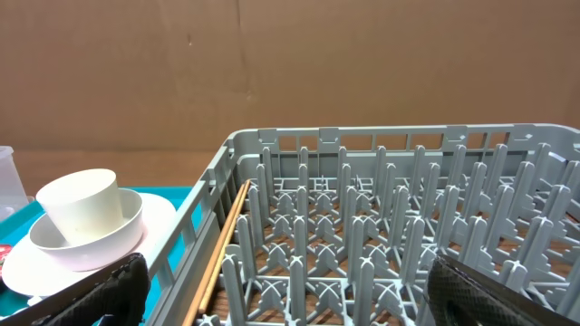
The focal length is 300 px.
Q: gap between jaw tips and the large white plate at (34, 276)?
[1] 36.5 cm
[2] 18.0 cm
A: 1
Q: Which of the two, the bowl at (89, 256) or the thin wooden stick at (206, 285), is closer to the fingers of the gripper?
[1] the thin wooden stick
[2] the bowl
A: 1
